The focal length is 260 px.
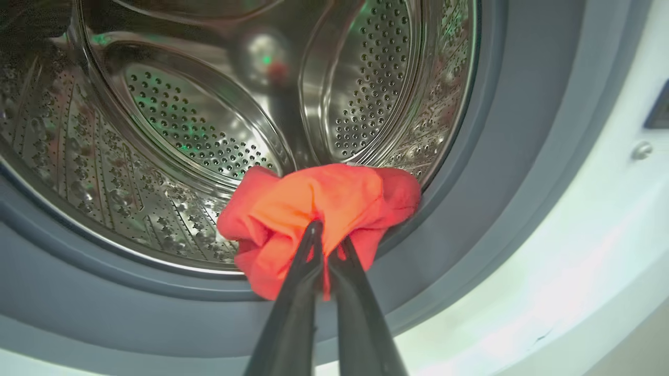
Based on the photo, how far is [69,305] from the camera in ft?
0.50

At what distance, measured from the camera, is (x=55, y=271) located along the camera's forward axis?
16.3 centimetres

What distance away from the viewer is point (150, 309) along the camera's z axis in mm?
178

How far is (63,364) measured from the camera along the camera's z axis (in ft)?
0.41

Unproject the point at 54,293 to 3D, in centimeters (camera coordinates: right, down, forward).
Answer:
(-18.0, 7.1, 15.1)

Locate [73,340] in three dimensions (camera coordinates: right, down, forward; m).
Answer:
(-0.153, 0.092, 0.137)

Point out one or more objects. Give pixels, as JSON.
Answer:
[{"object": "clothes", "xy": [324, 201]}]

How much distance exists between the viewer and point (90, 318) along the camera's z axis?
0.504 ft

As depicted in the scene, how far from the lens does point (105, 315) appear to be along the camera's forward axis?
161 millimetres

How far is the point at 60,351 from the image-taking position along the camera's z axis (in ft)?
0.42

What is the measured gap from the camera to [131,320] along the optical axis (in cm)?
16.6
